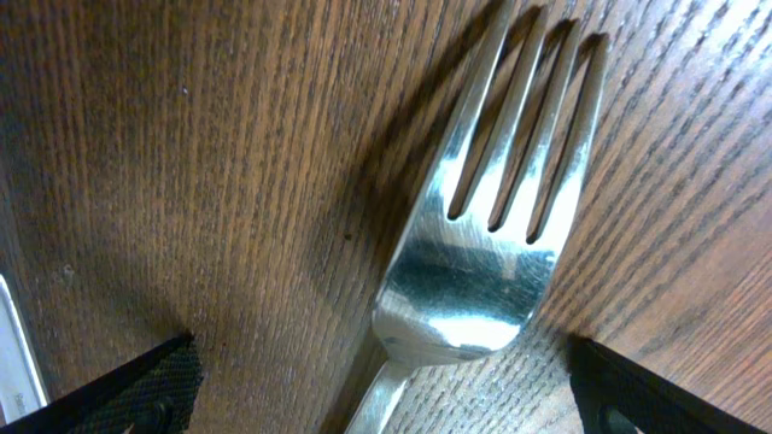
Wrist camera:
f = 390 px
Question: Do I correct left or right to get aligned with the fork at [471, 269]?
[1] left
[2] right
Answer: [2]

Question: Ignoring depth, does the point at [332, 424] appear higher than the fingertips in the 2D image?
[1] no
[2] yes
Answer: [1]

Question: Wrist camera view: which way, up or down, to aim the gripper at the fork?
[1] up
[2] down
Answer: [1]

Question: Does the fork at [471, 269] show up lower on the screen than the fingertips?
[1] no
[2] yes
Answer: [1]

